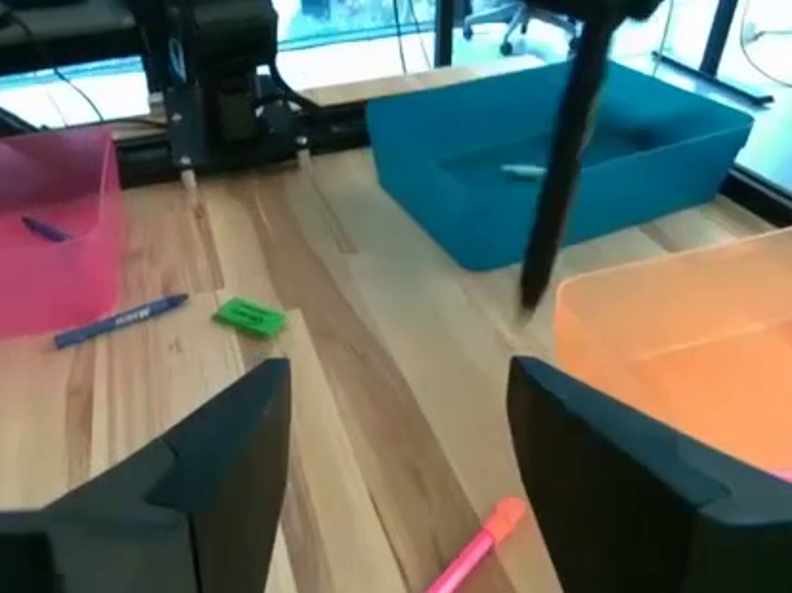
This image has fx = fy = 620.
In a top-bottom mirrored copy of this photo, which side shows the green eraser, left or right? left
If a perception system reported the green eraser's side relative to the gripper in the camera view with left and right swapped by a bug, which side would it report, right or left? right
